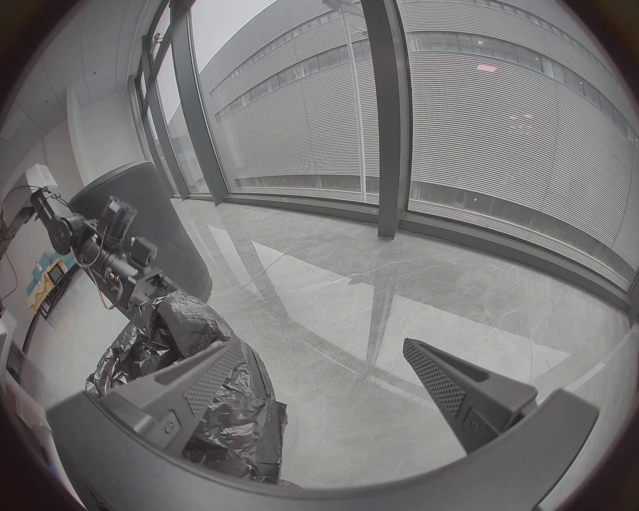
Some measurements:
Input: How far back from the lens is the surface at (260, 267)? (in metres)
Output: 0.583
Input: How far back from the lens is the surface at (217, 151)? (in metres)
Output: 1.158
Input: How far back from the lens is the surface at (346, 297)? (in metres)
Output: 0.429
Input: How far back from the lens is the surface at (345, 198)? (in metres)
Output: 0.798
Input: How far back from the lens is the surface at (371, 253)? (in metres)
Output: 0.547
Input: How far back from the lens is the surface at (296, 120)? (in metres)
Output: 0.669
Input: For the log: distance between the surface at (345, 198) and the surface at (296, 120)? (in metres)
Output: 0.445
